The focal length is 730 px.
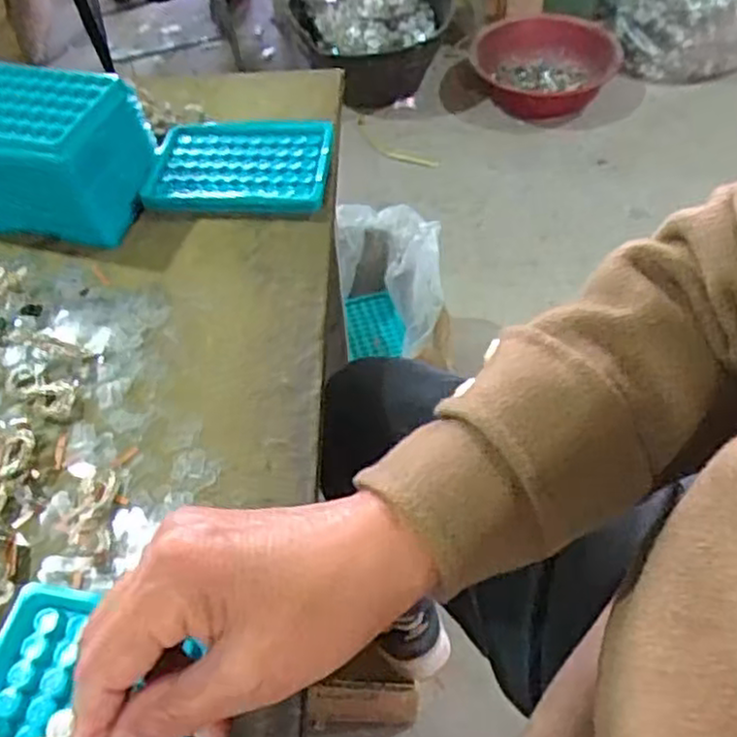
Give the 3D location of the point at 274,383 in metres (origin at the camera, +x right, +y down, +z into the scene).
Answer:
(-0.056, 0.009, 0.434)

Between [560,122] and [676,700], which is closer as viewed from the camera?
[676,700]

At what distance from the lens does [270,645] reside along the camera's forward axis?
23.6cm

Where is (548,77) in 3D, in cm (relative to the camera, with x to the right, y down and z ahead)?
(46.3, -75.1, 188.0)

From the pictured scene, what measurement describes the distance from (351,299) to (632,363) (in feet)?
2.847

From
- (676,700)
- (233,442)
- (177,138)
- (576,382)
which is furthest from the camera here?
(177,138)

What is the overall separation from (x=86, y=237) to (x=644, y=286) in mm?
373

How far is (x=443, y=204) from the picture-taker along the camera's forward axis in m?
1.654

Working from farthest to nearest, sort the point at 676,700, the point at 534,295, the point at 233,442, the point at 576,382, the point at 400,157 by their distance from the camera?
the point at 400,157
the point at 534,295
the point at 233,442
the point at 576,382
the point at 676,700

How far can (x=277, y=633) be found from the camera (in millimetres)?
237

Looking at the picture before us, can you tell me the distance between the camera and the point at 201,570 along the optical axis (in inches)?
9.28

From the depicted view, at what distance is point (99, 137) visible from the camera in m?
0.487

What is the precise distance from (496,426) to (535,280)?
121.9 centimetres

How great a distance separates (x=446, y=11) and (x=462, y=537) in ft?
6.146

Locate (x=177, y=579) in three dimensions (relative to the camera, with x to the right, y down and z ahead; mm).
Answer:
(-61, 68, 234)

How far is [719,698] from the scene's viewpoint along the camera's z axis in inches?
8.24

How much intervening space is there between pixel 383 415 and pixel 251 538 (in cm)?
24.9

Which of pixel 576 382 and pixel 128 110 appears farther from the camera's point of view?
pixel 128 110

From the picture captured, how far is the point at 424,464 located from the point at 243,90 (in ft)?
1.508

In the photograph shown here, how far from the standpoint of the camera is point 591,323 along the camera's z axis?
305 mm

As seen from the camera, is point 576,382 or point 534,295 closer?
point 576,382

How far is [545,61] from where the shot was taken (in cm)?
190.1

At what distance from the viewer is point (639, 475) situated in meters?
0.296
